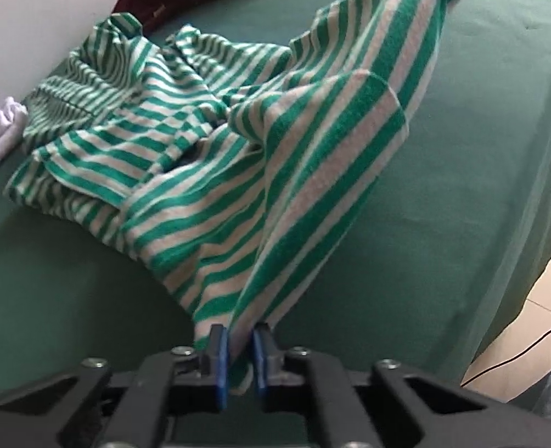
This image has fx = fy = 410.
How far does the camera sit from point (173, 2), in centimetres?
about 56.6 centimetres

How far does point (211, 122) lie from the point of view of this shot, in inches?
about 12.9 inches

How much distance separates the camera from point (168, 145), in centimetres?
about 32.5 centimetres

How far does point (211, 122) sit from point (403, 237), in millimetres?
about 184 millimetres

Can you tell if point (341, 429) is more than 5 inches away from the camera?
nope

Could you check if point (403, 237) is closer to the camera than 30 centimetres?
yep

